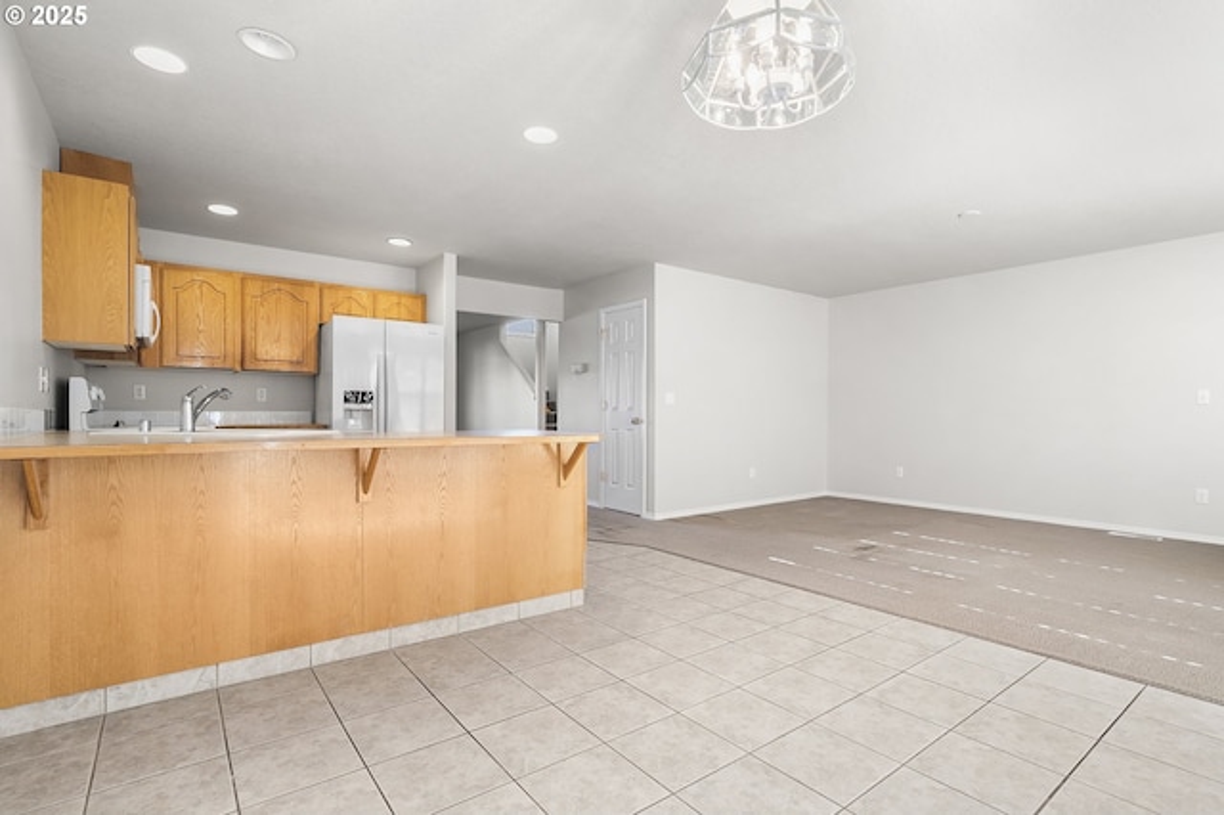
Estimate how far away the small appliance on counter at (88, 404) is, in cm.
339.5
